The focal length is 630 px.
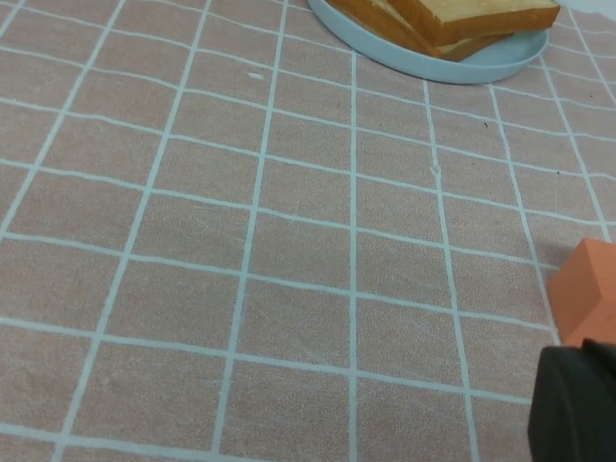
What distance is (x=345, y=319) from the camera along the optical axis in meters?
0.279

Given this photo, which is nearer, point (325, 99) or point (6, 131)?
point (6, 131)

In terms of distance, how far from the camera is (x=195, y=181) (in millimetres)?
319

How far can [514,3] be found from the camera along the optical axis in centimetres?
42.5

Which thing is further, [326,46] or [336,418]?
[326,46]

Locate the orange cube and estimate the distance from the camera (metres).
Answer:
[611,293], 0.270 metres

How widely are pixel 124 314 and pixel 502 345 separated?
0.551ft

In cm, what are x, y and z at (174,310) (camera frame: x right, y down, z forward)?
(-5.4, 3.2, 26.2)

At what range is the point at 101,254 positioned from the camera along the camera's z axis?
10.75 inches

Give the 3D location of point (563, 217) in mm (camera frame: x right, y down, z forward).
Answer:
(153, -8, 375)

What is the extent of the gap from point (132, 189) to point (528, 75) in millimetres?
331

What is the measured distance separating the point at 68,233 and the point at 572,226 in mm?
276

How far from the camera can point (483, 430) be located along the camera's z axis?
0.840ft

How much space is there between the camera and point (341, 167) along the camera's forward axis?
0.356m

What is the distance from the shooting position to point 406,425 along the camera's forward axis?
0.249 meters

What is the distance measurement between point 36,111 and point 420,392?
9.16 inches

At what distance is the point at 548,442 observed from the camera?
0.101 meters
